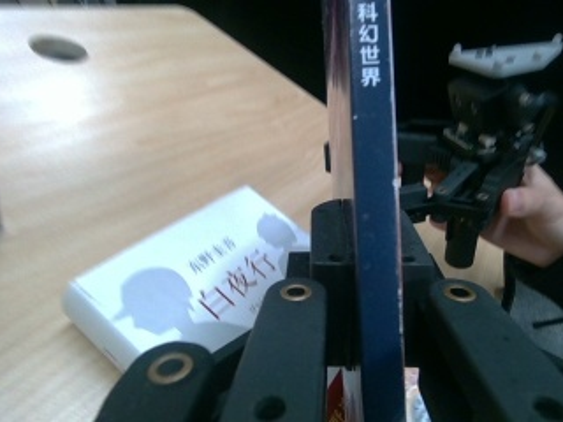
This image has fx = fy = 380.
> Need depth of the spot at pixel [224, 81] from the camera. Give it in millimeters.
490 millimetres
> I'm wondering how far the spot at pixel [87, 210] is from the spot at pixel [102, 327]. Give it in millimeters.
120 millimetres
> Looking at this photo, would you say the spot at pixel [87, 210] is nearer to the camera than the spot at pixel [7, 350]?
No
> Can you tell how far the spot at pixel [562, 211] is from the camera (millimeters)?
260 millimetres
> Estimate how far from the lens the spot at pixel [62, 160] is. Give it in millimeters.
315 millimetres
> Looking at this photo, is the spot at pixel [90, 213] or the spot at pixel [102, 327] farther from where the picture was taken?
The spot at pixel [90, 213]
